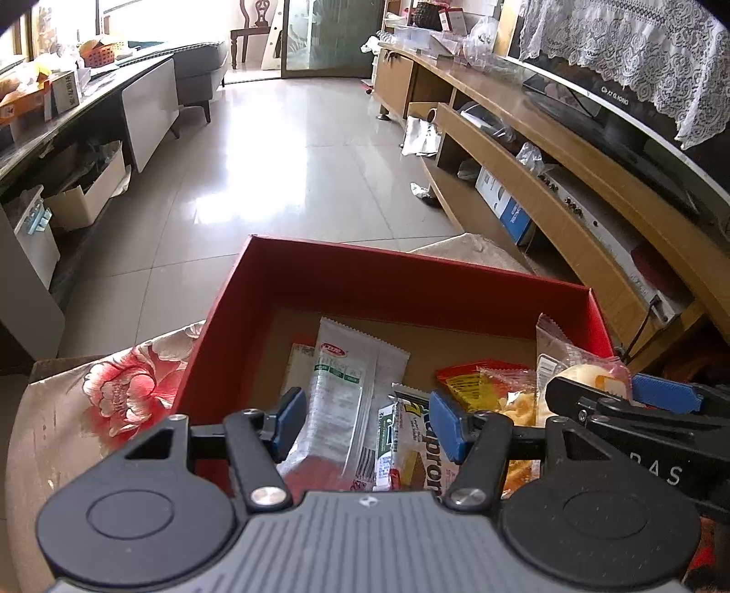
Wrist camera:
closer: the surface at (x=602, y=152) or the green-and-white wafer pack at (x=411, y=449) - the green-and-white wafer pack at (x=411, y=449)
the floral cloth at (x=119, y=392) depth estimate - 208mm
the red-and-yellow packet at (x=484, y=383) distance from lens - 204mm
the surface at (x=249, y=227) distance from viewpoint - 775mm
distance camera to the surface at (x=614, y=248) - 353mm
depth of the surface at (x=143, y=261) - 663mm
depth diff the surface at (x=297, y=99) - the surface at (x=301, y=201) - 673mm
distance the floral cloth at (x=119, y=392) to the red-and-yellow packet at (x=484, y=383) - 269mm
